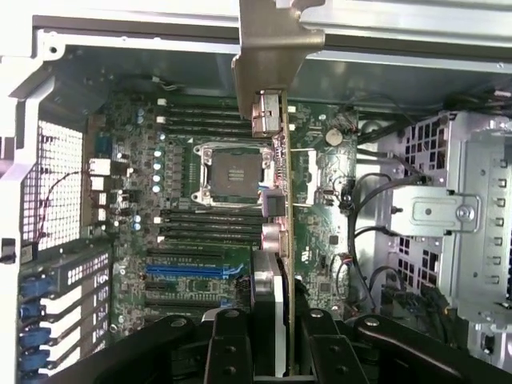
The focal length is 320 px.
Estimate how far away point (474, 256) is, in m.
0.303
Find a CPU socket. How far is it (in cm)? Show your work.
Pixel: (237, 170)
Opposite edges: (231, 207), (234, 143)
Span in the image = sqrt((234 - 231)**2 + (207 - 143)**2) = 64 px
Physical span ~ 7.4 cm
Distance from the camera = focal length * physical span / span in the image = 320 * 7.4 / 64 = 37.0 cm
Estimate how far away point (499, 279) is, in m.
0.303
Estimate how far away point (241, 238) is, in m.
0.373
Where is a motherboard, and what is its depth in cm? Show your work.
Pixel: (182, 199)
Opposite edges: (99, 215), (344, 215)
Span in the image = 344 - 99 = 245 px
Physical span ~ 28.5 cm
Distance from the camera = focal length * physical span / span in the image = 320 * 28.5 / 245 = 37.2 cm
